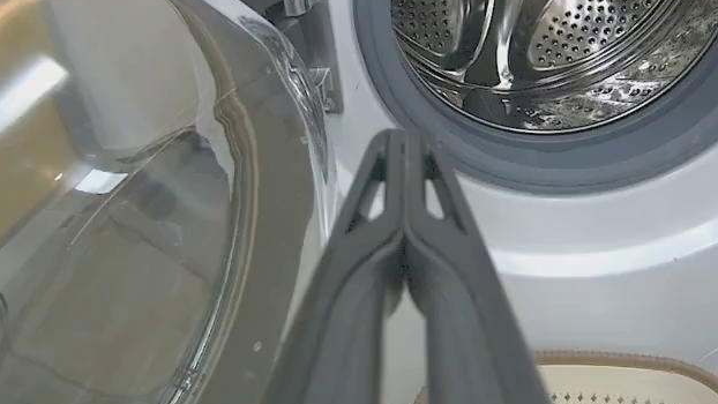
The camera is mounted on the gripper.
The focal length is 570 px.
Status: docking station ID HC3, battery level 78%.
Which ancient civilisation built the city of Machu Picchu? The Inca civilisation
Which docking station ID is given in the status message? The docking station ID is HC3.
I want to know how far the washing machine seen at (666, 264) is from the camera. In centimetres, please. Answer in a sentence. I'd estimate 49.9 cm.
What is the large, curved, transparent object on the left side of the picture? The open washing machine door
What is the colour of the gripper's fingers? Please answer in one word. Grey
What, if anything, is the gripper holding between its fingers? The gripper is not holding anything.
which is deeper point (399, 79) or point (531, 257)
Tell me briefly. Probably point (531, 257).
